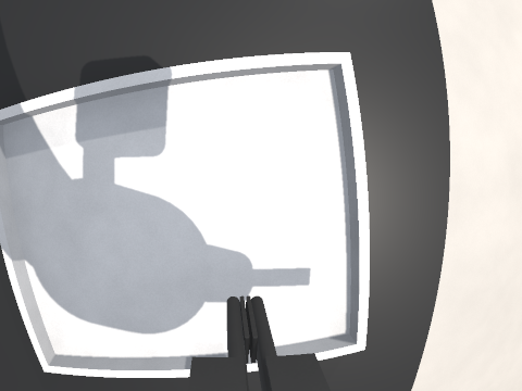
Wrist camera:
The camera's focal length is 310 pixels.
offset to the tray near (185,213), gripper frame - Left 1.0 in, up 1.5 in, forward 0.7 in
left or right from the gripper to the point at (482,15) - Right
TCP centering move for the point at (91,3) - Left 3.0 in, up 5.7 in
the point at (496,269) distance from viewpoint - 5.8 in
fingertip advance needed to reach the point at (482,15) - 0.9 in
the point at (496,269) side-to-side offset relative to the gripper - Right 6.8 in
